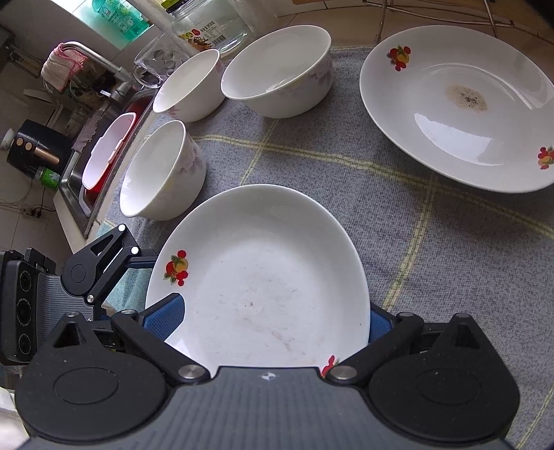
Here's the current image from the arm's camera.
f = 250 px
<question>Which has the larger depth value, the point at (369, 183) or the point at (168, 357)?</question>
<answer>The point at (369, 183) sits farther back.</answer>
<question>How much farther away does the point at (148, 128) sit than the point at (384, 97)? I need it in inches.</question>
<answer>The point at (148, 128) sits 9.3 inches further back.</answer>
<question>Range to the point at (374, 258)? I need it in inches.</question>
<answer>I'd estimate 6.0 inches.</answer>
<question>How far from the camera would you say the point at (402, 44) is? I need it in inches.</question>
<answer>6.3 inches, roughly.</answer>
<question>What's the camera depth reading for the point at (244, 157)? I need it in inches.</question>
<answer>I'd say 9.5 inches.</answer>
